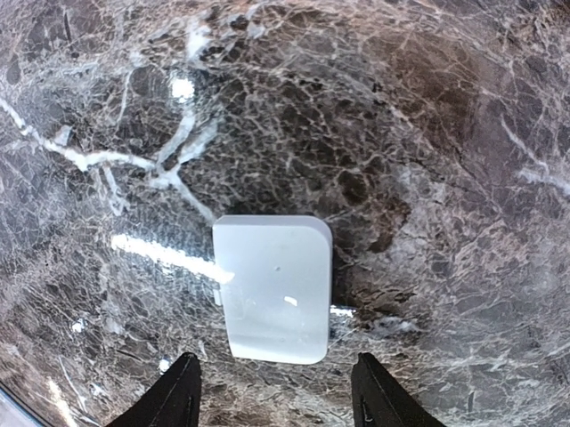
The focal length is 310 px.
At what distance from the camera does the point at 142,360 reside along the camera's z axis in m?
0.138

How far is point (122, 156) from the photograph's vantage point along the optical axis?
0.105m

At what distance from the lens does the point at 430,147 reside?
0.081 m

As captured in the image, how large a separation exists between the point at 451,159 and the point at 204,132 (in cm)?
7.8

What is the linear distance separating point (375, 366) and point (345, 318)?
0.99 inches

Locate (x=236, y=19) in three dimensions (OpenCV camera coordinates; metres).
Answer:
(-0.013, -0.061, 0.082)

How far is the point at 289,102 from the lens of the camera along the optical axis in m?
0.087

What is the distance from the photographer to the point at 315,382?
4.59 inches

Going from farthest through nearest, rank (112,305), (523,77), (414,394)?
(112,305), (414,394), (523,77)

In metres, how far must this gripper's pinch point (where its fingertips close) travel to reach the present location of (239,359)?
0.034

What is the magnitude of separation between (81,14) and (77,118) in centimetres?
4.6

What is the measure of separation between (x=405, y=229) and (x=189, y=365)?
7.9 centimetres

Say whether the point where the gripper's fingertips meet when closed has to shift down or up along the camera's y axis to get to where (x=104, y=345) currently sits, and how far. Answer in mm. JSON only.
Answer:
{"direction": "down", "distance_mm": 22}

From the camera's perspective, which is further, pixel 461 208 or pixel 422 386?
pixel 422 386

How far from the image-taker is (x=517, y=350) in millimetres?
93

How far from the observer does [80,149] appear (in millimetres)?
109

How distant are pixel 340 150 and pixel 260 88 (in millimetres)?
31

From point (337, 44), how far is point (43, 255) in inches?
6.87

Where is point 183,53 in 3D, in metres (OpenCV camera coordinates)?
(-0.031, -0.053, 0.089)

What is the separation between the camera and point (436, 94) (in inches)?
3.01

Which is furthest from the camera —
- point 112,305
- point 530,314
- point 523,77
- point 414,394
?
point 112,305

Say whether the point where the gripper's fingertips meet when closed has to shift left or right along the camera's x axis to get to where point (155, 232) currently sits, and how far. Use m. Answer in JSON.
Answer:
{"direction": "left", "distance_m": 0.047}

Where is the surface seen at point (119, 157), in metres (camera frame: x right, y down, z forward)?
(-0.060, -0.022, 0.105)

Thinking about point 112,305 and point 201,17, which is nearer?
point 201,17

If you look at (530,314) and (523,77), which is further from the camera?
(530,314)

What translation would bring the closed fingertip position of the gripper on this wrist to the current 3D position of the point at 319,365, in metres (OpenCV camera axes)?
(0.017, 0.009, 0.020)

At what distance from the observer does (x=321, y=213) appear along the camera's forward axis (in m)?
0.095
